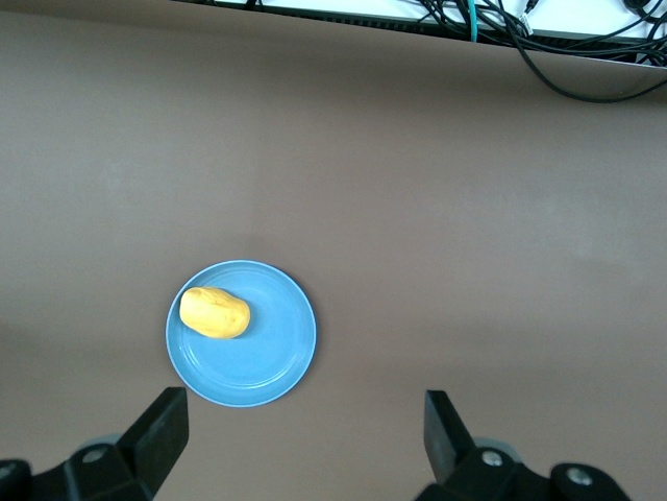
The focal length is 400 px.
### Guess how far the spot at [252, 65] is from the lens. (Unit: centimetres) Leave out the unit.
55.1

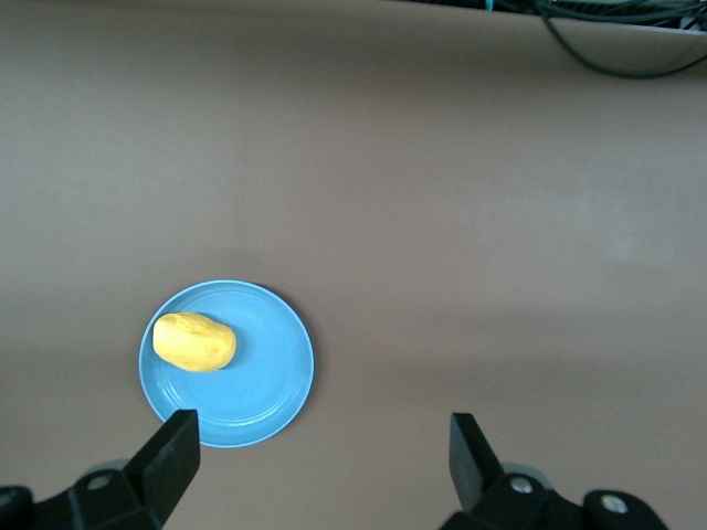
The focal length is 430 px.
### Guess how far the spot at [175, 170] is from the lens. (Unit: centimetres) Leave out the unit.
49.6

